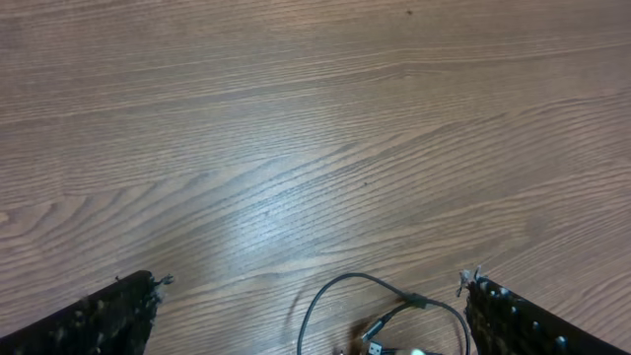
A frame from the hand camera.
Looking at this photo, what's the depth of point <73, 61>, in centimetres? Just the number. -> 35.0
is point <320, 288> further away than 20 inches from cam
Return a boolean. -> false
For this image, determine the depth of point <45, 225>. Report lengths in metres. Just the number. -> 0.311
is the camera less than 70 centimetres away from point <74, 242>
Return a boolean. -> true
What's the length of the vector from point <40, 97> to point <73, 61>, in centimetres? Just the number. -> 5.1
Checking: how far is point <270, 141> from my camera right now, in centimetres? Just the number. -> 38.8
